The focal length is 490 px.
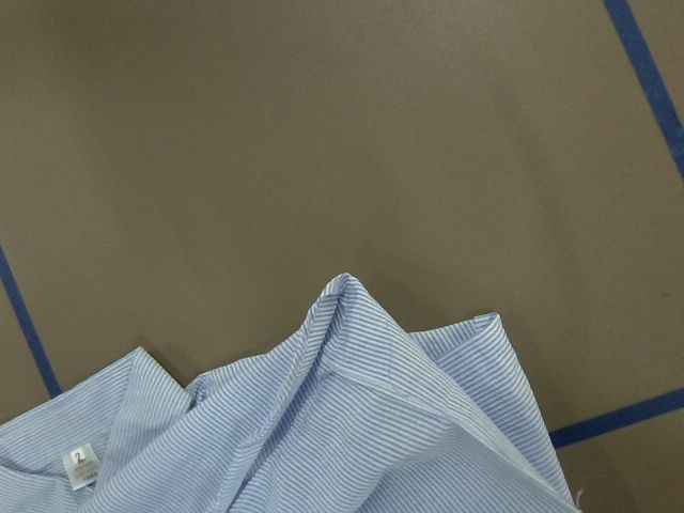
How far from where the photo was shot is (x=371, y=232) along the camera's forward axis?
278 mm

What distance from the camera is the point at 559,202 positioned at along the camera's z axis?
0.845ft

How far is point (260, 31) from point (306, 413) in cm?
21.7

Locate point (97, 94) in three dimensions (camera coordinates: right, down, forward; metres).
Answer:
(-0.153, -0.100, 0.308)

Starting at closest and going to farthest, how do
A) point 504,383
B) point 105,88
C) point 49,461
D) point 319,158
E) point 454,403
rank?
point 454,403
point 504,383
point 319,158
point 105,88
point 49,461

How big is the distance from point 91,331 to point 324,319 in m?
0.165

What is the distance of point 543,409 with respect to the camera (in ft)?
0.868

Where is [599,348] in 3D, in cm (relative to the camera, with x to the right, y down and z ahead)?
(13.3, 4.9, 25.7)

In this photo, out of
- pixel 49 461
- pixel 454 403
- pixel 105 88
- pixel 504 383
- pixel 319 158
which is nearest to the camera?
pixel 454 403

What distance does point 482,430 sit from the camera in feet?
0.779

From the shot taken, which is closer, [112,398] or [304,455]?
[304,455]

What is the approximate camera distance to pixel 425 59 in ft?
0.878

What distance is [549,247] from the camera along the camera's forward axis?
25.9 centimetres

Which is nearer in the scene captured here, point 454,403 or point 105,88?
point 454,403

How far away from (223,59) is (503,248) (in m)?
0.193

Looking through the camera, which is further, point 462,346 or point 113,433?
point 113,433

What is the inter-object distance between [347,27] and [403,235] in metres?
0.121

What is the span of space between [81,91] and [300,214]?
0.163 m

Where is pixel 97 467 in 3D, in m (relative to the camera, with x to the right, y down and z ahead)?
(-0.161, 0.140, 0.323)

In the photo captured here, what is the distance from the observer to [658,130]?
0.809ft

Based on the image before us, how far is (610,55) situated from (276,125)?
0.180 m

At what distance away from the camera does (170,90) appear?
294mm

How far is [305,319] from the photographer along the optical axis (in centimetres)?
28.8
